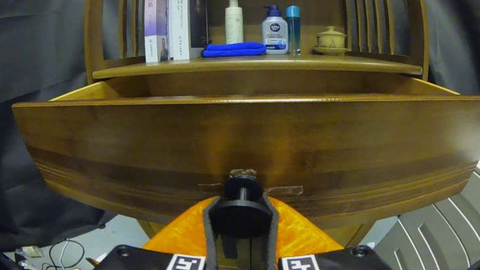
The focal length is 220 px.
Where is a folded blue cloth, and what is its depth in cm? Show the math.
Position in the image: (235, 47)
Opposite edges: (202, 51), (266, 48)
Size in pixels = sqrt((266 - 202)^2 + (51 - 48)^2) = 64 px
Actual size: about 13.2 cm
Depth = focal length * actual size / size in pixels = 220 * 13.2 / 64 = 45.4 cm
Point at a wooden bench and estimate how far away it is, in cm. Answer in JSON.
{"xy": [255, 65], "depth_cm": 26.6}
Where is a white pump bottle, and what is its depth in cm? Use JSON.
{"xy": [234, 18], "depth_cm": 46.3}
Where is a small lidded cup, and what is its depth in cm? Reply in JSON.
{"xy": [332, 40], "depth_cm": 45.9}
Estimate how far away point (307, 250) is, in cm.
7.2
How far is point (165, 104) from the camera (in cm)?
12.4
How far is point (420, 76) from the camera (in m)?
0.245
